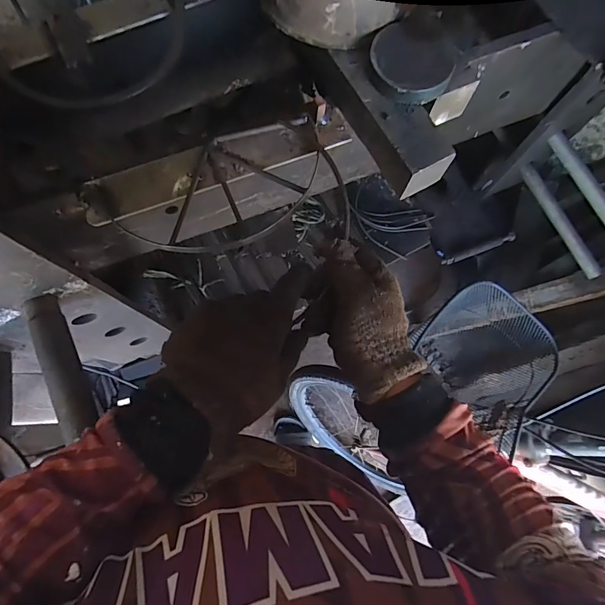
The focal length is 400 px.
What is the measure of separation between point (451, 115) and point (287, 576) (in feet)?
1.452

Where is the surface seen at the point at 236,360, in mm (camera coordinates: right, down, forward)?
(-50, 44, 302)

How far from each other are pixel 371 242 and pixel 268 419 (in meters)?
0.660

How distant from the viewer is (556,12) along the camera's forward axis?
1.512 feet

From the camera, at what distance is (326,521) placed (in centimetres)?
25.5

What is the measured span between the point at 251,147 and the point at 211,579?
367 millimetres

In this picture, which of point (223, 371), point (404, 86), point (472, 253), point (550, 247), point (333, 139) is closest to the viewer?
point (223, 371)

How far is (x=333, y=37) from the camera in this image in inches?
15.20

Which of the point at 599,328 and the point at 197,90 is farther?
the point at 599,328

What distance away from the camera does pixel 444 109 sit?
412 millimetres

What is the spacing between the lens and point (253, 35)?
1.954 feet

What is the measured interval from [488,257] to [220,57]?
899mm

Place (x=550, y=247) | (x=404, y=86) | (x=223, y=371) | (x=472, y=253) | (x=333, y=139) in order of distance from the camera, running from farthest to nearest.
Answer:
(x=550, y=247)
(x=472, y=253)
(x=333, y=139)
(x=404, y=86)
(x=223, y=371)

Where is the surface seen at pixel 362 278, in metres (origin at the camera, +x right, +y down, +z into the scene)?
(0.053, -0.021, 0.350)

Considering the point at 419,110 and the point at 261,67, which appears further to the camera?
the point at 261,67

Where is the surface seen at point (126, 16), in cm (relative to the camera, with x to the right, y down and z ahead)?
(-20.0, -32.6, 45.5)

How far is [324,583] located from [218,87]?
0.658 metres

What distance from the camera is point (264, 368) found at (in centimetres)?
31.1

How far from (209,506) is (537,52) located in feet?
2.006

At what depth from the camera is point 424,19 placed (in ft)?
1.337

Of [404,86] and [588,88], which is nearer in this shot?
[404,86]

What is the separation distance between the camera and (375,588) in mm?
199

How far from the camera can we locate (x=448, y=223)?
1.009 m
